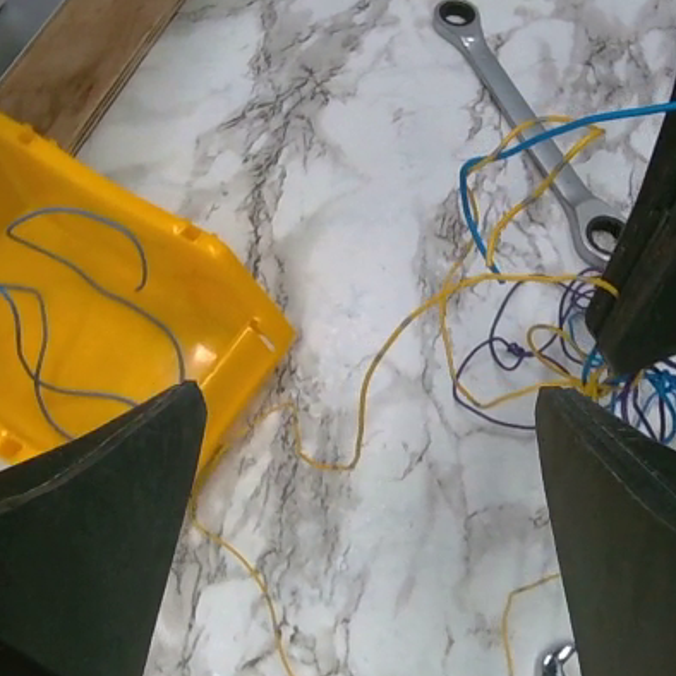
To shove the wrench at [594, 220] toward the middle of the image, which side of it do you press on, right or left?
right
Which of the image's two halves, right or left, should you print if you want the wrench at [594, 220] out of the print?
left
